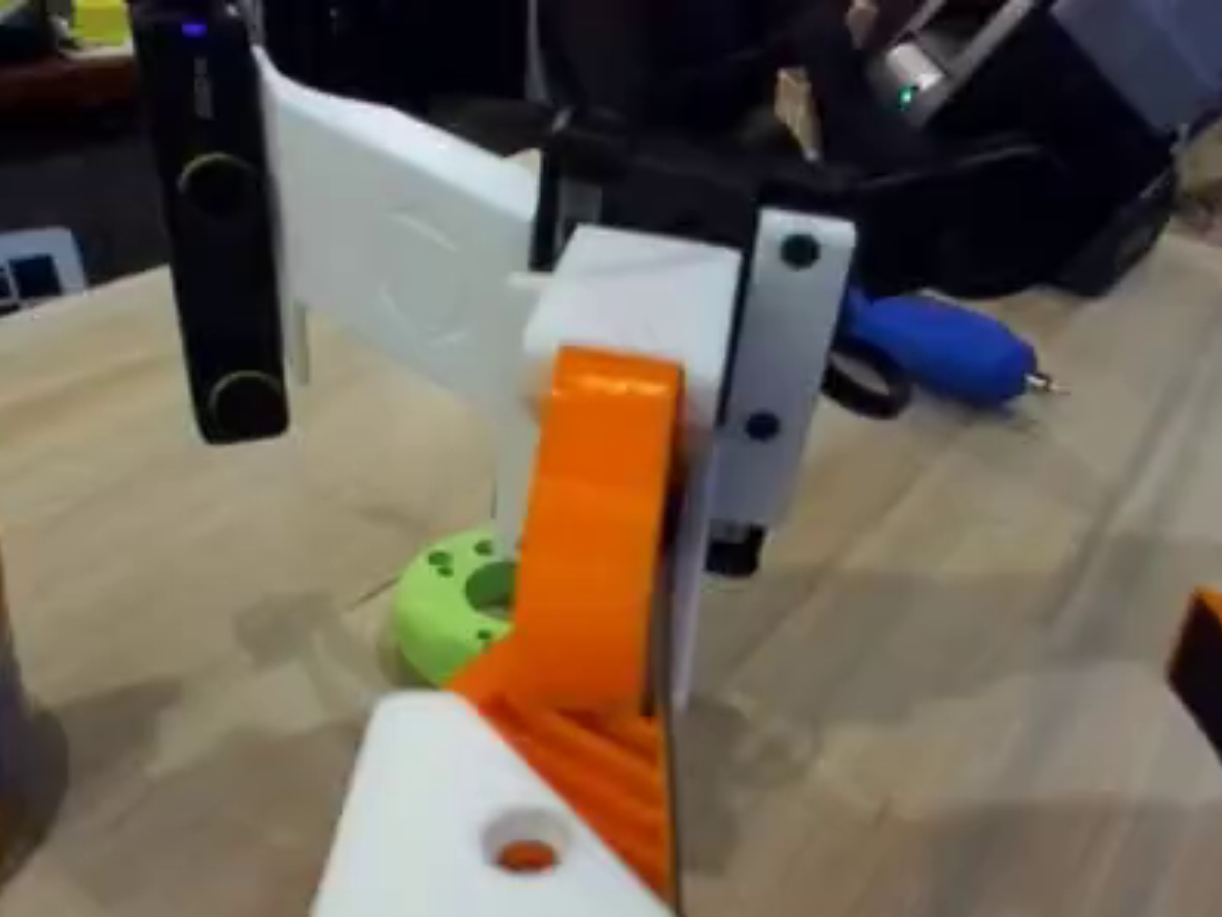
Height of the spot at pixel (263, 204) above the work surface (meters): 0.182
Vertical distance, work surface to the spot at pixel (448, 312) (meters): 0.167
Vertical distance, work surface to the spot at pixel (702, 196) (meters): 0.213
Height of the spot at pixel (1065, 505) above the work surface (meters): 0.000
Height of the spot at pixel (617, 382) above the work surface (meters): 0.210
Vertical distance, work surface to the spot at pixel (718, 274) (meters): 0.209
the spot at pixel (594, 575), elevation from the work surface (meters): 0.194
